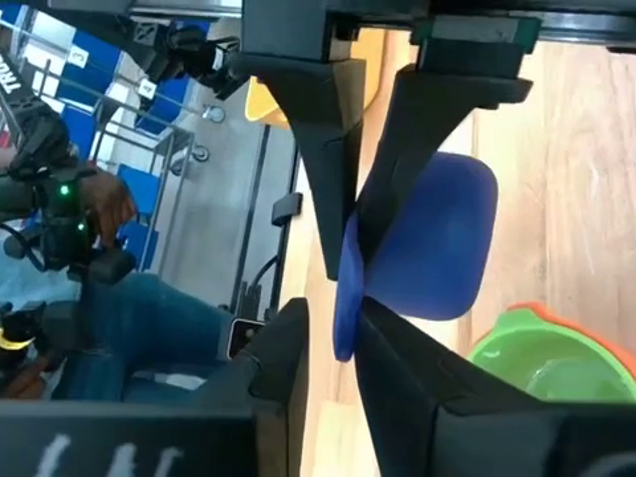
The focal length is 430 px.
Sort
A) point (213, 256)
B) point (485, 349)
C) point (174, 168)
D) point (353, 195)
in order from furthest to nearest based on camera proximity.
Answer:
1. point (174, 168)
2. point (213, 256)
3. point (485, 349)
4. point (353, 195)

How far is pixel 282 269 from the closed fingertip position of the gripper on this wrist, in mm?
371

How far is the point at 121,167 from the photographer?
3.030 meters

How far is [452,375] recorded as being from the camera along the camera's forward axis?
0.219 ft

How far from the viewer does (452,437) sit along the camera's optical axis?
5.6 cm

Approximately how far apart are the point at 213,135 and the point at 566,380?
3173mm

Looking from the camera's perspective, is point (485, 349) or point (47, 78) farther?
point (47, 78)

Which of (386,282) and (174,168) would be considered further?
(174,168)

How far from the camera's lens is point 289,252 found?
18.76 inches

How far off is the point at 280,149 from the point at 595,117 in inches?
82.55

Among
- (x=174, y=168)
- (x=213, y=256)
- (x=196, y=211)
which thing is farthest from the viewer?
(x=174, y=168)

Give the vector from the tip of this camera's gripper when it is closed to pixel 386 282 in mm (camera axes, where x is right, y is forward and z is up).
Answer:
(21, 36, 4)

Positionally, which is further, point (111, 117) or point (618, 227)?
point (111, 117)

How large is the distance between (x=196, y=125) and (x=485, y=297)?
3.358 m

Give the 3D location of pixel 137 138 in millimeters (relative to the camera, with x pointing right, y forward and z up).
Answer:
(-1415, 3254, 782)

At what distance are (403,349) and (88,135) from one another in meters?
3.272

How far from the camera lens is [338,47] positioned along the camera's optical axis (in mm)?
106

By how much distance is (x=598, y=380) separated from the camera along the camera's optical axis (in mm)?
210

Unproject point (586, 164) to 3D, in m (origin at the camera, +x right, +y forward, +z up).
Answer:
(0.152, 0.256, 0.042)

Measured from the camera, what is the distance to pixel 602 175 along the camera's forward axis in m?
0.247

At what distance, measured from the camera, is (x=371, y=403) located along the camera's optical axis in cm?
8.9

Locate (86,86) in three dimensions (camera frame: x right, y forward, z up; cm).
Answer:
(-156.0, 277.3, 102.4)

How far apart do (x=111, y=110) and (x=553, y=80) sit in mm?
3239

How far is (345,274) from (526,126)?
23.5 centimetres

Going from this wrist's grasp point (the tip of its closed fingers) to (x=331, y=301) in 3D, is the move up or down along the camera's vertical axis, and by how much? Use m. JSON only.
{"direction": "down", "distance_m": 0.039}

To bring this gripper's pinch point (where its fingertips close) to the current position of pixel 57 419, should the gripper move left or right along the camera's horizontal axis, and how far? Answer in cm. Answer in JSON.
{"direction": "left", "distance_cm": 2.3}

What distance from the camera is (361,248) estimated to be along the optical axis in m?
0.134
